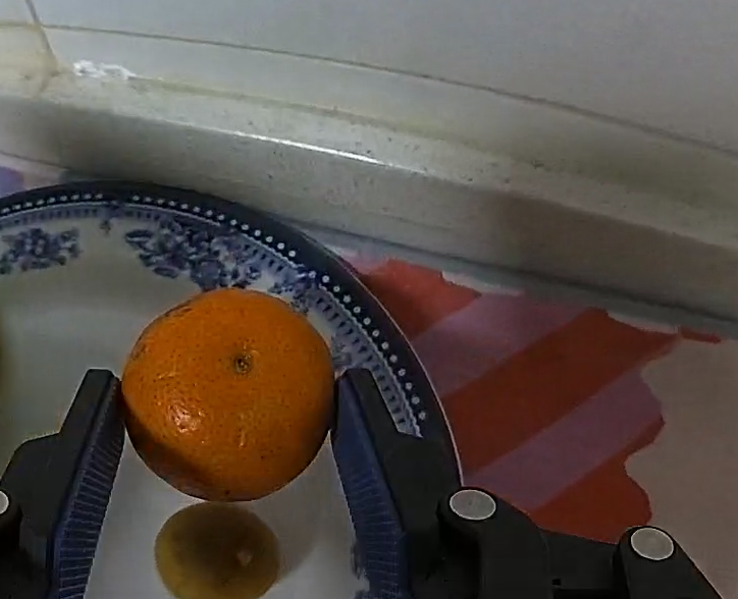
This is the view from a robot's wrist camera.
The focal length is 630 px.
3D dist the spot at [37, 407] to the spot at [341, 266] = 0.098 m
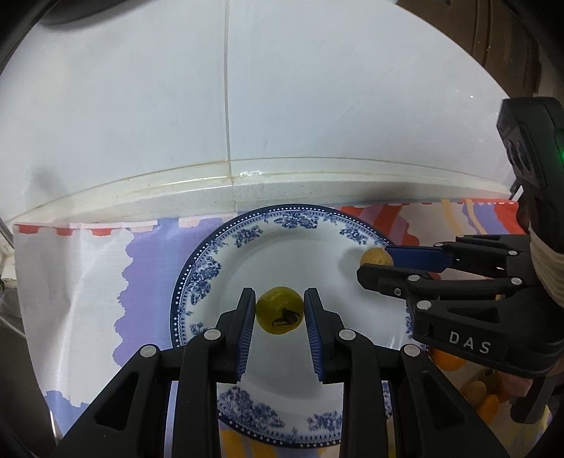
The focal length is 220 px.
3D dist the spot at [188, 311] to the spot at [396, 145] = 0.271 m
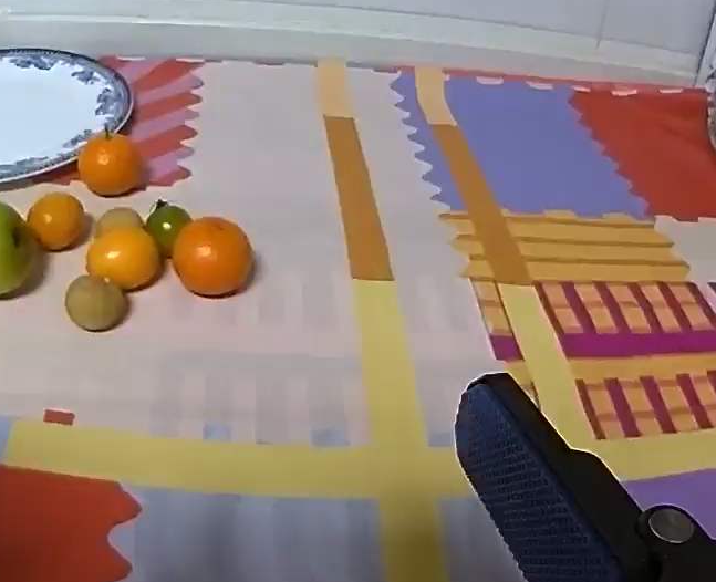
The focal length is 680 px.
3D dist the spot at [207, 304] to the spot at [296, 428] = 0.089 m
